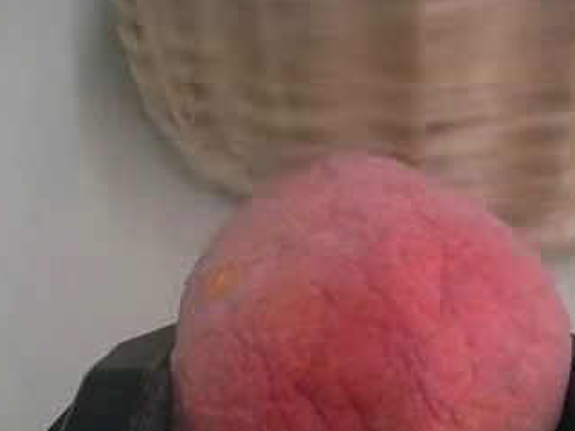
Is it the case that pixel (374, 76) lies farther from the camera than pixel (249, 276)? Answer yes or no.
yes
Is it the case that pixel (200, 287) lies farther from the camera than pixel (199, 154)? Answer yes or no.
no
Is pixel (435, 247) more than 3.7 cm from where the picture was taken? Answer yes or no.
yes
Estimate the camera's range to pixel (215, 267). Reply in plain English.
8.2 cm from the camera.
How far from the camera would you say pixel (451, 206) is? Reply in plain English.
It's roughly 8.0 cm from the lens.
